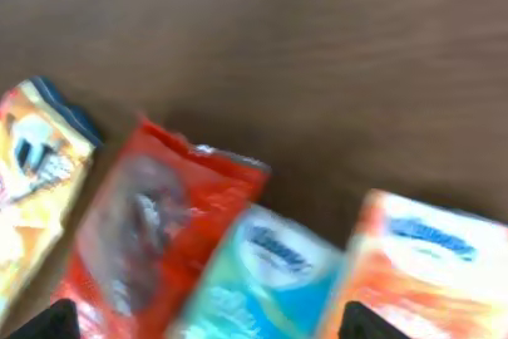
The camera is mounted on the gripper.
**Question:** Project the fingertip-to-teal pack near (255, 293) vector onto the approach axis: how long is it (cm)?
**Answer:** 5.7cm.

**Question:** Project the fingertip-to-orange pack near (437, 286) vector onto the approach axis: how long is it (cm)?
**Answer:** 3.3cm.

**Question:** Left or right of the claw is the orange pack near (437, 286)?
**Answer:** Right.

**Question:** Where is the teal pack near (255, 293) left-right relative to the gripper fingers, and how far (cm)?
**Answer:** 1.9cm to the right.

